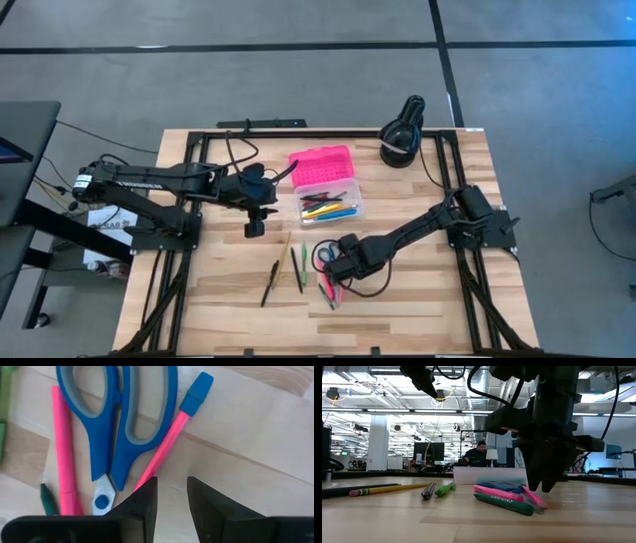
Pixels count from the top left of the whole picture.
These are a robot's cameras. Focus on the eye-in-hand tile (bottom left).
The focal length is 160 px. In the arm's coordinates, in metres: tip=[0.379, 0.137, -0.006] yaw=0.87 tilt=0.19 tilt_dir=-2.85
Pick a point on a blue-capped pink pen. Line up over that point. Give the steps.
Blue-capped pink pen: at (172, 435)
Spot straight below the gripper: (173, 479)
Offset right in the picture ~ -0.001 m
Offset up in the picture ~ 0.032 m
Picture right, in the arm's axes = (cos(yaw), sin(yaw)) = (cos(0.87), sin(0.87)) = (0.645, 0.764)
Picture up, in the arm's axes = (-sin(yaw), cos(yaw)) = (-0.764, 0.645)
Move = offset right * picture right + offset up * picture up = -0.001 * (0.645, 0.764) + 0.032 * (-0.764, 0.645) = (-0.025, 0.020) m
New position = tip + move = (0.379, 0.137) + (-0.025, 0.020) = (0.354, 0.157) m
Length of the move = sqrt((-0.025)**2 + 0.020**2) = 0.032 m
Lined up to begin with (within 0.02 m)? 0.032 >= 0.02, so no
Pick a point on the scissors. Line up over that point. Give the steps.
Scissors: at (100, 432)
Spot straight below the gripper: (173, 479)
Offset right in the picture ~ -0.049 m
Offset up in the picture ~ 0.033 m
Picture right, in the arm's axes = (cos(yaw), sin(yaw)) = (cos(0.87), sin(0.87)) = (0.645, 0.764)
Picture up, in the arm's axes = (-sin(yaw), cos(yaw)) = (-0.764, 0.645)
Move = offset right * picture right + offset up * picture up = -0.049 * (0.645, 0.764) + 0.033 * (-0.764, 0.645) = (-0.057, -0.016) m
New position = tip + move = (0.379, 0.137) + (-0.057, -0.016) = (0.322, 0.121) m
Length of the move = sqrt((-0.057)**2 + (-0.016)**2) = 0.059 m
Lined up to begin with (within 0.02 m)? 0.059 >= 0.02, so no
